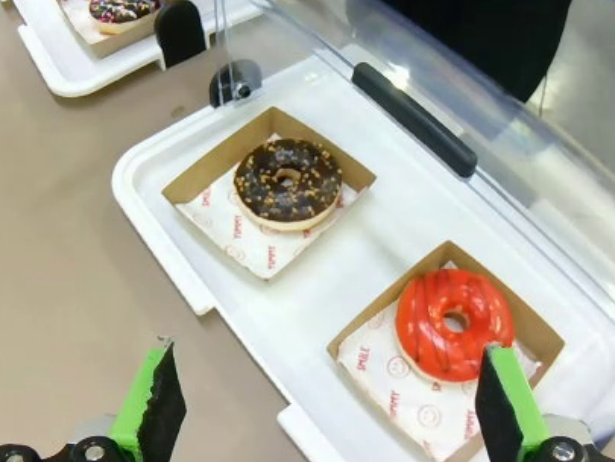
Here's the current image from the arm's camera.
foreground pick, the red-glazed donut at pixel 454,325 vs the spot at 453,93: The spot at 453,93
range offset the spot at 567,114 behind the spot at 47,292: 136 centimeters
the spot at 389,212 observed depth: 49 centimeters
the spot at 421,365 or the spot at 249,212 farther away: The spot at 249,212
estimated depth of the spot at 354,8: 38 centimeters
